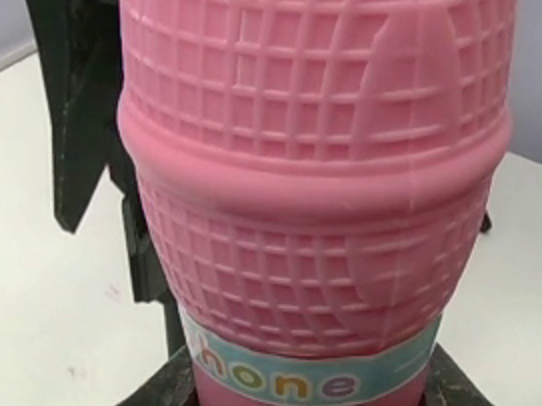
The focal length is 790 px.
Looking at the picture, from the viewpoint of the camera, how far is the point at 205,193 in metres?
0.083

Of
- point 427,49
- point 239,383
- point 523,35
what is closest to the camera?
point 427,49

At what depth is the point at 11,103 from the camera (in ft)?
2.809

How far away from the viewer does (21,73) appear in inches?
35.51

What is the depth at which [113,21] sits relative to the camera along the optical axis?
1.074 ft

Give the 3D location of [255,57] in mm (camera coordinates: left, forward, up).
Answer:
(1, 76, 14)

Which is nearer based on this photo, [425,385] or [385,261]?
[385,261]

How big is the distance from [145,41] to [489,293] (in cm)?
63.0

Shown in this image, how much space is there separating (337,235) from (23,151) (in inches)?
29.67

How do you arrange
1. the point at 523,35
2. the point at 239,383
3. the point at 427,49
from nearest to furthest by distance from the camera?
the point at 427,49 → the point at 239,383 → the point at 523,35

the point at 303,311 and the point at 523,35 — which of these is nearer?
the point at 303,311

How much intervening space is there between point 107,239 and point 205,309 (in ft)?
2.039

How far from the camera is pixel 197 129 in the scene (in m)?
0.082

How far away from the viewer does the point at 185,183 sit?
84mm

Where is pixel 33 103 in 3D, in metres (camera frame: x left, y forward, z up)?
(0.247, 0.858, 0.103)

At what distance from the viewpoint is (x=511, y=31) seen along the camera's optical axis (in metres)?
0.085

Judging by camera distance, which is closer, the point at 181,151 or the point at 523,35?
the point at 181,151

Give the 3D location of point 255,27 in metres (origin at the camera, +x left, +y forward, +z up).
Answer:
(0.001, 0.075, 0.016)

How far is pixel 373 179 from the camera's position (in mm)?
79

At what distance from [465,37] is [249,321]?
4.0 centimetres

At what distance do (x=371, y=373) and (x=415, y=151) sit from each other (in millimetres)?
33

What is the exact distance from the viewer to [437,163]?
0.081 m

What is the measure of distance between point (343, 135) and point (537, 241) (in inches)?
27.39
